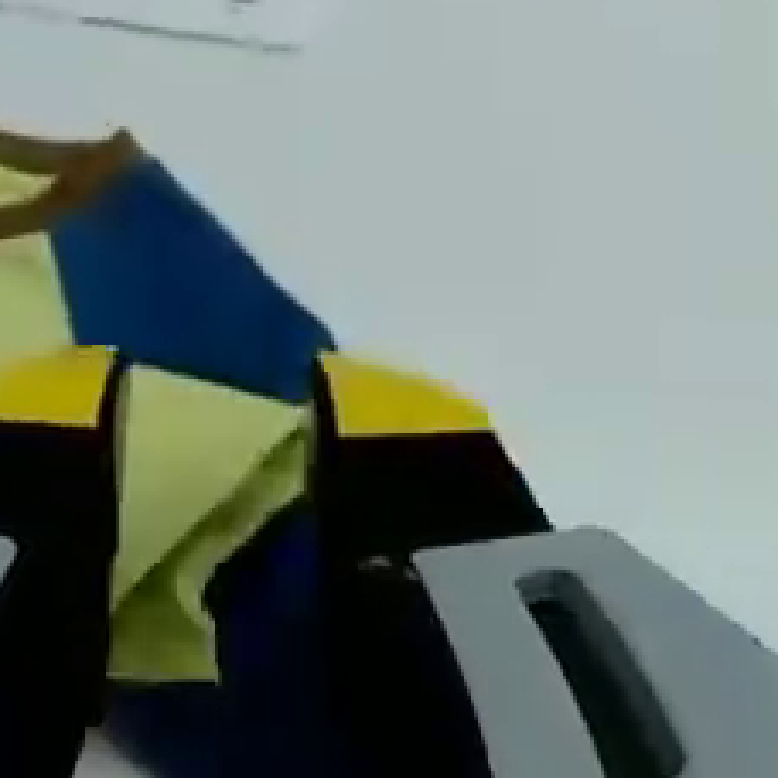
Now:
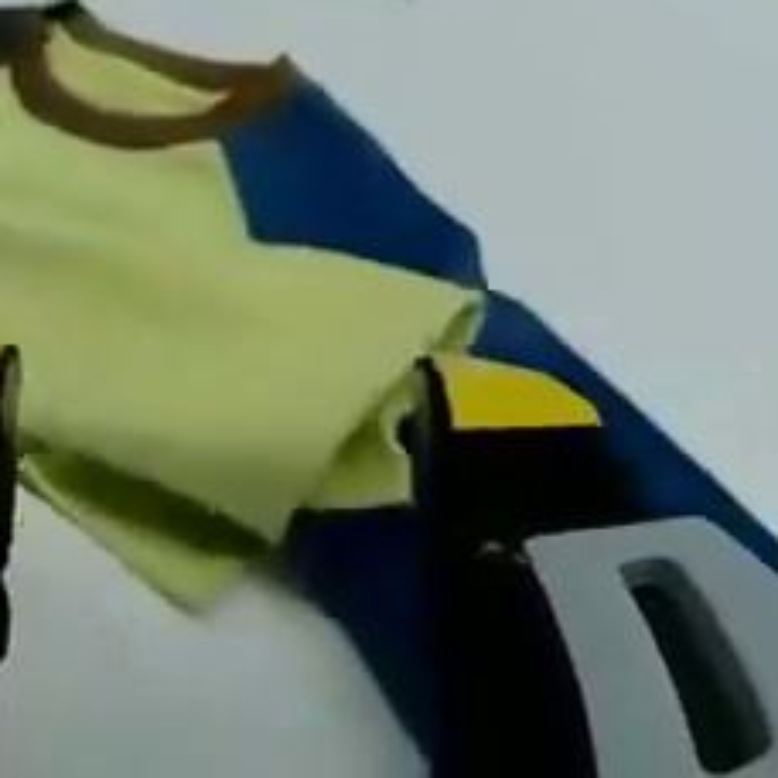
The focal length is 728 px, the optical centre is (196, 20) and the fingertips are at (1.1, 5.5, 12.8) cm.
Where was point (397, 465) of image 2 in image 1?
[192, 627]
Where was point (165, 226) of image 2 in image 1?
out of view
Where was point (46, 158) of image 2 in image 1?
out of view
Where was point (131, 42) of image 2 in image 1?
out of view
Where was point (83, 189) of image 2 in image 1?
out of view
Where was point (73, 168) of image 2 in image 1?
out of view
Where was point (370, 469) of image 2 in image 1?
[164, 641]
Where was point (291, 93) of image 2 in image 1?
[129, 172]
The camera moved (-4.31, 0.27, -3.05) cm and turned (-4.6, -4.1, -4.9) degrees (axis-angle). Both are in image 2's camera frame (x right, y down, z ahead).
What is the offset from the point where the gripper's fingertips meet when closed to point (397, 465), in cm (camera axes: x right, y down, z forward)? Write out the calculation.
Match in image 1: (192, 627)
Lens distortion: too large to triangulate
Depth by eye ≈ 15.2 cm
Right of the camera ≈ 5.0 cm
Down from the camera ≈ 11.1 cm
Offset = (right, down, depth) - fingertips = (5.0, 11.1, 15.2) - (1.1, 5.5, 12.8) = (3.9, 5.6, 2.4) cm
Between the fingers? no
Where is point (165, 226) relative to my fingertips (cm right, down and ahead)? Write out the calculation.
Match in image 1: out of view, so can't triangulate
Depth by eye ≈ 23.6 cm
Right of the camera ≈ -1.0 cm
Down from the camera ≈ 6.9 cm
Offset = (right, down, depth) - fingertips = (-1.0, 6.9, 23.6) - (1.1, 5.5, 12.8) = (-2.1, 1.4, 10.8) cm
Between the fingers? no
